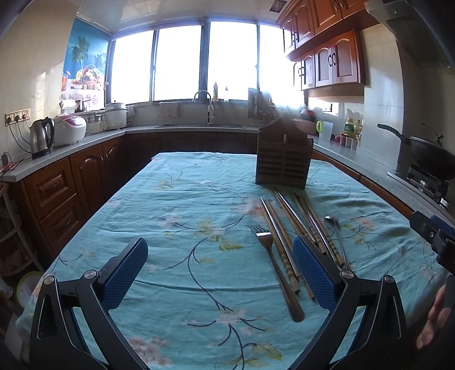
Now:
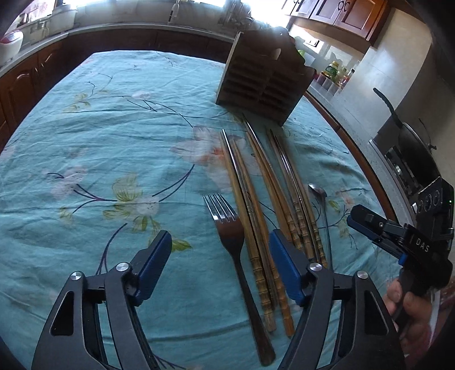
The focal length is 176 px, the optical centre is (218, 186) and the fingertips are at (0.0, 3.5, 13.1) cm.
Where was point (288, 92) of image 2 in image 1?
[301, 162]
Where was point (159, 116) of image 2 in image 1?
[220, 193]
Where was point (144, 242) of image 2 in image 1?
[217, 245]
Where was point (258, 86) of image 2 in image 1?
[279, 165]
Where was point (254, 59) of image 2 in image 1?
[272, 147]
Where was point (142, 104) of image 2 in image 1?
[208, 187]
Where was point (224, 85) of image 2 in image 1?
[258, 170]
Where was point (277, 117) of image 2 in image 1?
[298, 183]
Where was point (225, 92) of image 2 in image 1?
[260, 175]
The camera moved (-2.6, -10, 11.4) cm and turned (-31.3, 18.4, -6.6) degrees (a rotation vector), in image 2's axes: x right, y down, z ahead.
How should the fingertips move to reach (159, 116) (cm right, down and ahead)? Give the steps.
Same point in image 1: (220, 193)
Lens distortion: too large to triangulate
Depth ≈ 21.7 cm
Right of the camera ≈ -8.0 cm
Down from the camera ≈ -9.5 cm
From the fingertips = (right, down, depth) − fingertips = (-8.0, -9.5, 21.7) − (0.0, 3.5, 13.1) = (-8.0, -13.0, 8.6) cm
If I closed now, would that point be between the fingertips? no
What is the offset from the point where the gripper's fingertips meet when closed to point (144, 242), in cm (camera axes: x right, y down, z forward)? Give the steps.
Same point in image 1: (217, 245)
Lens distortion: large, but it mostly cancels out here
Corrected for the turn = (217, 245) rotated by (31.3, -18.4, 6.6) degrees = (156, 142)
Disparity in y = 142 − 242 = -100 px
Pixels from centre = 142 − 186 = -44 px
Depth = (focal length × move down − pixels from centre × move ahead) / disparity = (176 × (-10) − (-44) × 11.4) / (-100) = (-1760 − (-501.6)) / (-100) = -1258.4 / (-100) = 12.6 cm
Right of the camera ≈ -5.9 cm
Down from the camera ≈ 4.4 cm
From the fingertips = (right, down, depth) − fingertips = (-5.9, 4.4, 12.6) − (0.0, 3.5, 13.1) = (-5.9, 0.9, -0.5) cm
If I closed now, would that point be between the fingertips? no
